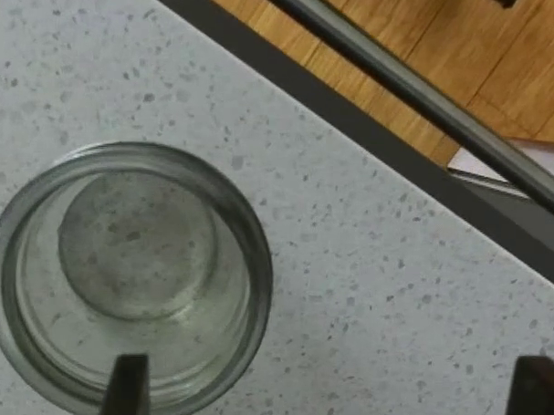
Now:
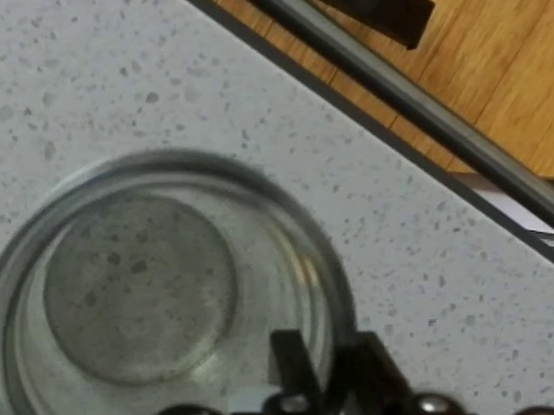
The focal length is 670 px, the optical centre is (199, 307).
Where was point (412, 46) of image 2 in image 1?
[508, 4]
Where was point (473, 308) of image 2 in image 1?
[429, 289]
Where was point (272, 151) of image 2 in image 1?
[250, 145]
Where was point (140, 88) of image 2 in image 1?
[139, 89]
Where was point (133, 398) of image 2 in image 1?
[125, 341]
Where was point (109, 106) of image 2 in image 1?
[113, 103]
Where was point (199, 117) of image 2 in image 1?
[188, 114]
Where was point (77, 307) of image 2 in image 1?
[82, 265]
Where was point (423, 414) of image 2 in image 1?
on the gripper
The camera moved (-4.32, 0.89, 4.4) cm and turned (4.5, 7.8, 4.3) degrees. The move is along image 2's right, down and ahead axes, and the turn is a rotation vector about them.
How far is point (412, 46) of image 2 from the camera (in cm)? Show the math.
Same point in image 1: (508, 4)
Lens distortion: small
Without the rotation = (508, 4) rotated by (-4.5, -7.8, -4.3) degrees = (376, 61)
Shift in x = 376 - 412 = -36 px
Pixels from centre = 376 - 199 = 177 px
Depth = (focal length · move right - pixels from centre · move ahead) / shift = (670 · (-4.32) - 177 · 4.4) / (-36) = (-2894.4 - 778.8) / (-36) = -3673.2 / (-36) = 102.0 cm
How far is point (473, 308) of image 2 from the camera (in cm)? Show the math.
Same point in image 1: (429, 289)
Lens distortion: small
Without the rotation = (429, 289) rotated by (-4.5, -7.8, -4.3) degrees = (331, 328)
Shift in x = 331 - 473 = -142 px
Pixels from centre = 331 - 199 = 132 px
Depth = (focal length · move right - pixels from centre · move ahead) / shift = (670 · (-4.32) - 132 · 4.4) / (-142) = (-2894.4 - 580.8) / (-142) = -3475.2 / (-142) = 24.5 cm
